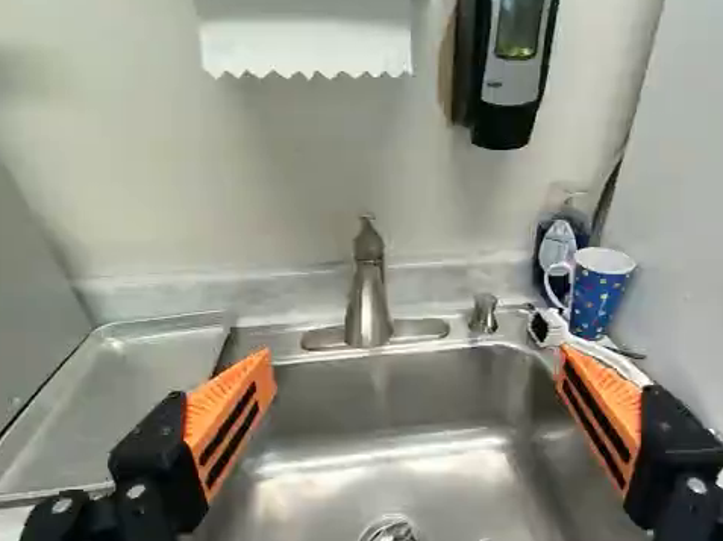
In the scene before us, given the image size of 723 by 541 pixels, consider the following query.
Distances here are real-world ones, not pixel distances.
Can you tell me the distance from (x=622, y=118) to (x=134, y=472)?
2.411ft

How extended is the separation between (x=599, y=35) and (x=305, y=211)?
0.54m

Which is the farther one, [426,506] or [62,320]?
[62,320]

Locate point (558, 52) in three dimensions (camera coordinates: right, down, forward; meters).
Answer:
(0.296, -0.330, 0.509)

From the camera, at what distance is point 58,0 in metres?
0.49

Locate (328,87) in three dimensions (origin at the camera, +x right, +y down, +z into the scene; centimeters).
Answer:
(-4.7, -27.1, 54.9)

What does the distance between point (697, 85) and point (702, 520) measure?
0.54 m

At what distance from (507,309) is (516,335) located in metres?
0.07

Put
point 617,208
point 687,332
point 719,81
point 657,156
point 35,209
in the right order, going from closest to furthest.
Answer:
point 719,81 → point 687,332 → point 657,156 → point 617,208 → point 35,209

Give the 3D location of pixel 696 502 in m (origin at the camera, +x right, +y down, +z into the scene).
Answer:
(0.092, 0.064, 0.086)

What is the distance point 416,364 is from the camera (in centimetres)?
61.2

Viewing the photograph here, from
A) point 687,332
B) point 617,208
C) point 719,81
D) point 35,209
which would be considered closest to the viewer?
point 719,81

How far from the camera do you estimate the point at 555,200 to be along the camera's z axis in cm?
58.9

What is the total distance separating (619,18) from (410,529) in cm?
83.9

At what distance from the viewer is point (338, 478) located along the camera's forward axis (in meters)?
0.64

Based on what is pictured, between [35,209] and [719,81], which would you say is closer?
[719,81]

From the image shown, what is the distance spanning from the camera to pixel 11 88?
0.54 meters

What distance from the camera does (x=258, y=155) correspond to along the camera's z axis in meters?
0.60

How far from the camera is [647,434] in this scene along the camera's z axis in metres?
0.10

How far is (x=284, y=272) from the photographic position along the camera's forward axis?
68.9cm

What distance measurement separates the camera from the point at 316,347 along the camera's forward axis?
63.3cm

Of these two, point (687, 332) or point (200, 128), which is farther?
point (200, 128)

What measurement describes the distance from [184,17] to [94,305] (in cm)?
49.2
